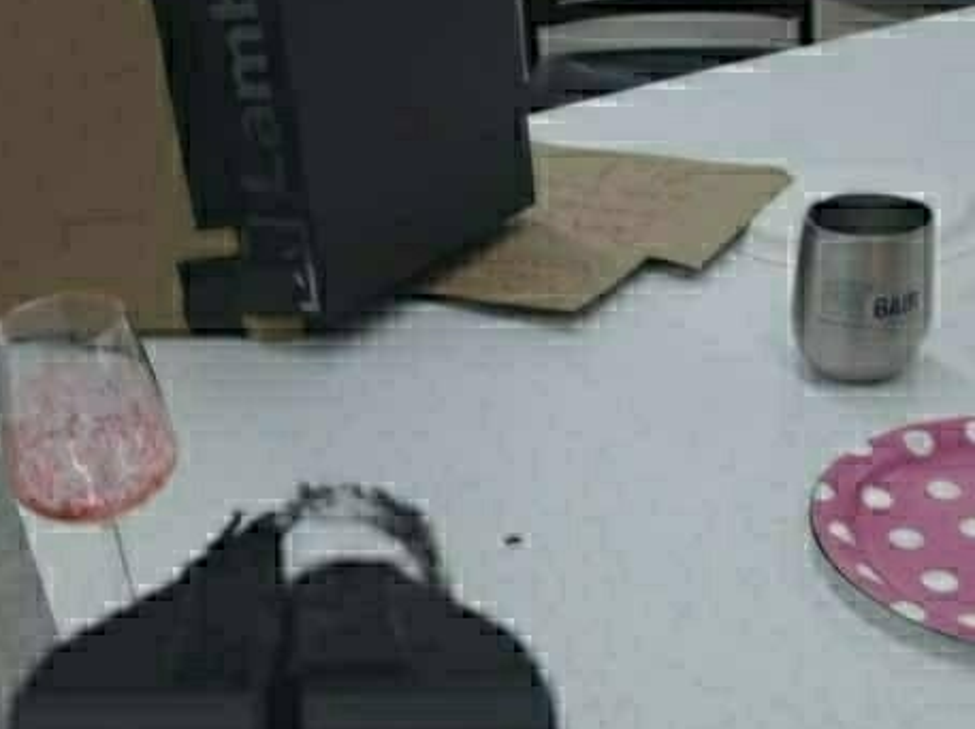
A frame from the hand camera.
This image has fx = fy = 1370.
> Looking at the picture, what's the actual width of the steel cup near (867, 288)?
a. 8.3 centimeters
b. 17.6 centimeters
a. 8.3 centimeters
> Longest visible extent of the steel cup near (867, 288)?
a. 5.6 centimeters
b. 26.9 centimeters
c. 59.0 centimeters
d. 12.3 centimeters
d. 12.3 centimeters
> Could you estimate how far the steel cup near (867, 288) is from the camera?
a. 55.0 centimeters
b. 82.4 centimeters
b. 82.4 centimeters
